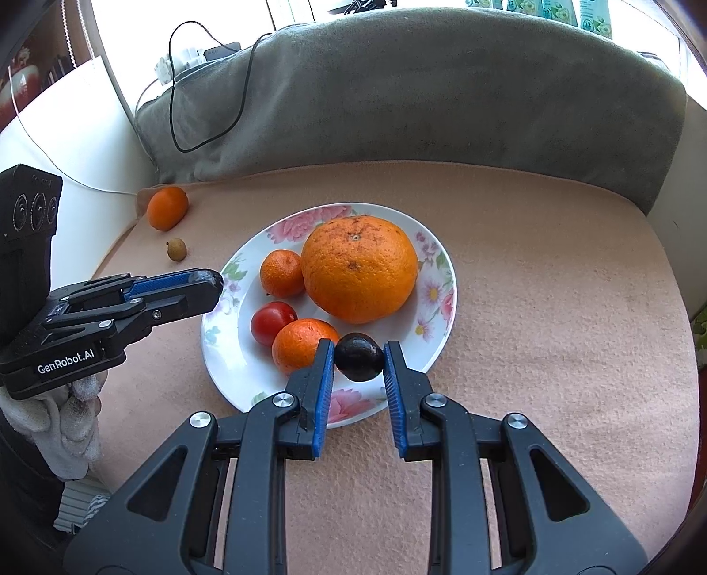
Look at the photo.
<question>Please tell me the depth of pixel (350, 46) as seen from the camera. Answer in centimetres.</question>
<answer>approx. 18.3 cm</answer>
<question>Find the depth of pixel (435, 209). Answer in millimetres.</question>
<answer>approx. 239 mm</answer>
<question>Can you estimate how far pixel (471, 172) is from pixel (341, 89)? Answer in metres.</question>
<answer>approx. 0.158 m</answer>
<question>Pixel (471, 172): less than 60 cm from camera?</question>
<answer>yes</answer>
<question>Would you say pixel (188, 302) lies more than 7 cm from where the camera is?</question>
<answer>yes</answer>
